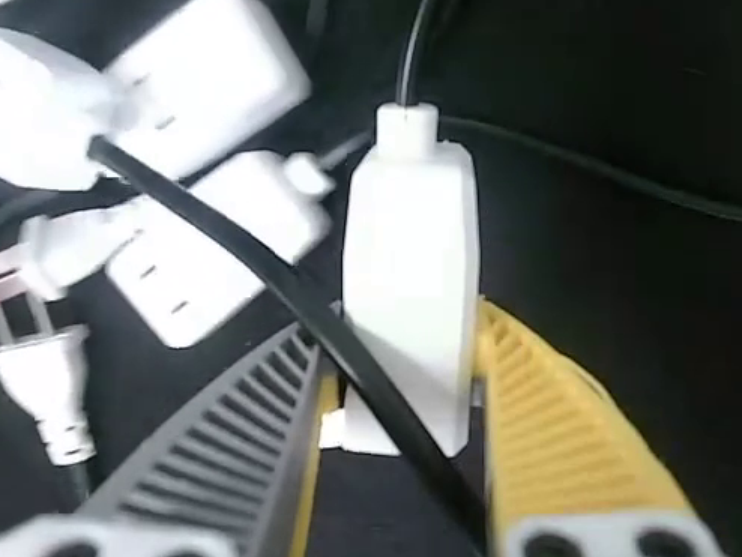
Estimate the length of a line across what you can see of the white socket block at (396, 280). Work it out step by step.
Actual size ~ 2.5 cm
Edges: (343, 280), (478, 280)
Apparent size = 478 - 343 = 135 px
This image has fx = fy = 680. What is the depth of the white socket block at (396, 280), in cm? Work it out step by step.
Distance from the camera = focal length * actual size / apparent size = 680 * 2.5 / 135 = 12.6 cm
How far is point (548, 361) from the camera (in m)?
0.115
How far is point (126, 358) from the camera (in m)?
0.194
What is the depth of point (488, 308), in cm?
13.6
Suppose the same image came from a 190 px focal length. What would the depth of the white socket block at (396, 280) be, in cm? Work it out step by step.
Distance from the camera = focal length * actual size / apparent size = 190 * 2.5 / 135 = 3.5 cm
